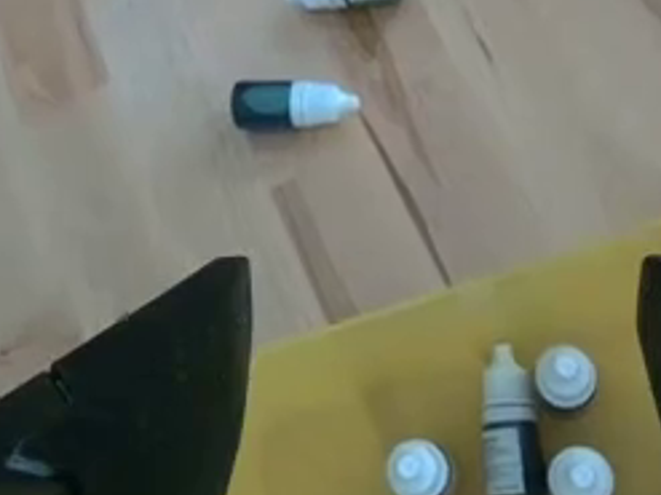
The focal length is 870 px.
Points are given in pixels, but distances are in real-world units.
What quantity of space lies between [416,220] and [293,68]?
8.5 centimetres

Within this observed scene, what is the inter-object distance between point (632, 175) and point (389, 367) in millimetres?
111

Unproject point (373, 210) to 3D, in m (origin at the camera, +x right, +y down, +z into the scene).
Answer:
(0.016, -0.015, 0.327)

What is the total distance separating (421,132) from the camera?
33.1 centimetres

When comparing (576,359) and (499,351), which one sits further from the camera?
(499,351)

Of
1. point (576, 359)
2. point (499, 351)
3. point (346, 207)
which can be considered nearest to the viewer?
point (576, 359)

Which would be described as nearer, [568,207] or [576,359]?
[576,359]

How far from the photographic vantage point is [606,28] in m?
0.326

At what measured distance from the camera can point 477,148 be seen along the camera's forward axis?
1.062ft

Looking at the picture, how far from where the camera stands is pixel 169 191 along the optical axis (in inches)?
13.74

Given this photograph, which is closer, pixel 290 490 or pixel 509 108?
pixel 290 490

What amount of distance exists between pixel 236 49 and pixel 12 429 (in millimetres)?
311

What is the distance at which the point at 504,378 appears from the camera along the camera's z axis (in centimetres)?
27.9

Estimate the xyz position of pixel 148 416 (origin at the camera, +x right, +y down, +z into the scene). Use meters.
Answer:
(-0.015, 0.014, 0.074)

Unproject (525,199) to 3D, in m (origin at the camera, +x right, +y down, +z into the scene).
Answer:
(0.071, -0.018, 0.314)

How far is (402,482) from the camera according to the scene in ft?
0.846

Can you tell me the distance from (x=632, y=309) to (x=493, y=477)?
0.075m

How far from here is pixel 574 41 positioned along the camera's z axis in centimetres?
32.7

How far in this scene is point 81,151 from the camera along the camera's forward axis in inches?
14.35

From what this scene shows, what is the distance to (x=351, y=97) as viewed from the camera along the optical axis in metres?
0.330

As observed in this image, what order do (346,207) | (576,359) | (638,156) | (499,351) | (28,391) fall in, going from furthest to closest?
(346,207), (638,156), (499,351), (576,359), (28,391)

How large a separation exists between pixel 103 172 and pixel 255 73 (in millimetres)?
74

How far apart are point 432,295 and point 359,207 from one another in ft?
0.144
